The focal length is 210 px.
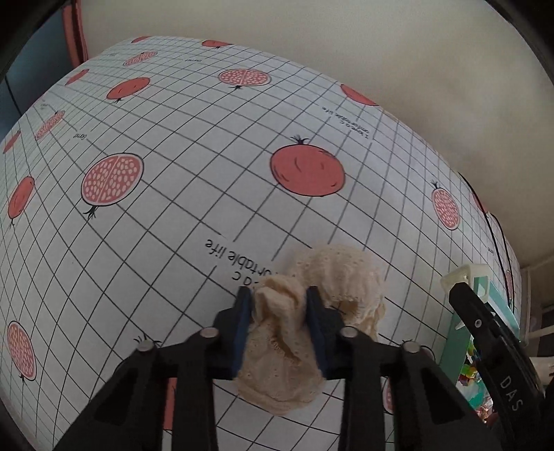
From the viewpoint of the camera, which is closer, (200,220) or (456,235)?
(200,220)

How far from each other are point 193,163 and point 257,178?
0.055 m

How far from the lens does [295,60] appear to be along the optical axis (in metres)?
0.255

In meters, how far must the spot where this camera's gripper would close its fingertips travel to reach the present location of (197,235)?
0.064

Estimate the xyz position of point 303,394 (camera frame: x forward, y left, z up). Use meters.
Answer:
(0.098, -0.017, -0.092)

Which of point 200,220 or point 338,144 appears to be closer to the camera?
point 200,220

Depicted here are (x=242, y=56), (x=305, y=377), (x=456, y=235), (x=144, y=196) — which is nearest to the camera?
(x=305, y=377)

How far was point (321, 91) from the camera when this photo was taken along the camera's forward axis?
8.99 inches

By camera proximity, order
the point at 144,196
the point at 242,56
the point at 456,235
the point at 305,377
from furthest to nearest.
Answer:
the point at 242,56, the point at 456,235, the point at 144,196, the point at 305,377

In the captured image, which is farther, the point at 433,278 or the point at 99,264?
the point at 433,278

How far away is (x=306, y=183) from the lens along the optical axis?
169 millimetres

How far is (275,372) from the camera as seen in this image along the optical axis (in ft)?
0.327

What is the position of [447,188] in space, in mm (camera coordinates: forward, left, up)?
(209, -232, 65)

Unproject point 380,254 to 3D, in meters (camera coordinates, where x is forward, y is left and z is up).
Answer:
(0.159, -0.087, -0.014)

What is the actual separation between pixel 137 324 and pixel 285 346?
0.098 m

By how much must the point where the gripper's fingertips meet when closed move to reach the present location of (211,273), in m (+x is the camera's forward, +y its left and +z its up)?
(0.001, 0.041, 0.011)

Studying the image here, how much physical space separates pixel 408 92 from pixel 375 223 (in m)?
0.260

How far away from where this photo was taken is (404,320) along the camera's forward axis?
14.4 cm

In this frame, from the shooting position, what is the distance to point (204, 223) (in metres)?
0.142

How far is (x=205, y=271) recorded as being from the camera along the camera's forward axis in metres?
0.132

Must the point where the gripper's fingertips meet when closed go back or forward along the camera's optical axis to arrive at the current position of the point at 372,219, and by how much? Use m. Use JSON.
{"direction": "forward", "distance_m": 0.038}

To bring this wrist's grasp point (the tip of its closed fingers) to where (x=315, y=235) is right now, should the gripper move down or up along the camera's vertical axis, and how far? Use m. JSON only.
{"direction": "up", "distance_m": 0.036}

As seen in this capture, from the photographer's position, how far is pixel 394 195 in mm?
185

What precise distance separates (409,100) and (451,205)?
0.184 metres

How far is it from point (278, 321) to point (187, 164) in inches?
5.38

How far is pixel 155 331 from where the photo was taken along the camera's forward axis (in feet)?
0.368

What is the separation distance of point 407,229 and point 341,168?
86mm
